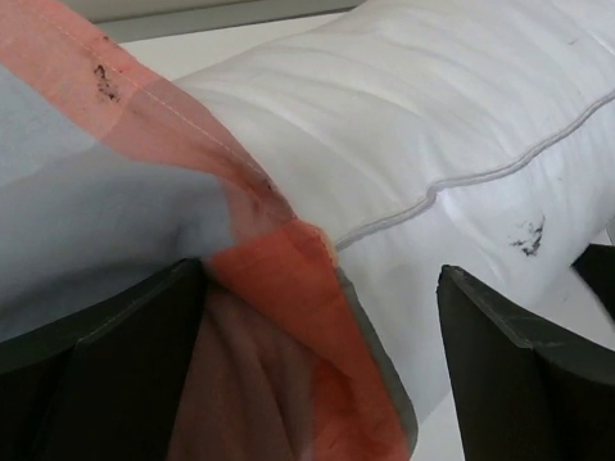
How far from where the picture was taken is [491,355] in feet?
0.317

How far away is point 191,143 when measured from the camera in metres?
0.127

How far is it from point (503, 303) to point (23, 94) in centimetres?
12.5

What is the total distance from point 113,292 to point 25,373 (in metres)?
0.066

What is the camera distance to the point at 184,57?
431mm

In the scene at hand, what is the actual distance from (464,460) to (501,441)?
1.405 feet

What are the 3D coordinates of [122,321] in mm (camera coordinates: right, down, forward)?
(-36, 18, 99)

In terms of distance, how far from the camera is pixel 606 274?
9.96 inches

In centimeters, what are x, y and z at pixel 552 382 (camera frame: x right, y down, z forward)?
(3.5, 2.2, 6.9)

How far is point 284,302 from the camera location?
5.39 inches

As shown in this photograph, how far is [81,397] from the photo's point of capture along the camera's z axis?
84 mm

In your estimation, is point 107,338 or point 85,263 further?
point 85,263

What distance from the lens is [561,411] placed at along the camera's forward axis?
0.217 ft

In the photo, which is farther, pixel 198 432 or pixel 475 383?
pixel 198 432

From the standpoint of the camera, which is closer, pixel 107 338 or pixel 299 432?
pixel 107 338

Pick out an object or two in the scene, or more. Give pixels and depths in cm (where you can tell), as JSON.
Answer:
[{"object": "pillow", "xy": [505, 99]}, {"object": "pillowcase", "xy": [55, 189], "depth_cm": 12.4}]

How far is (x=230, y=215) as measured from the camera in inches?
5.22

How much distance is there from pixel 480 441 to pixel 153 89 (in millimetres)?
114
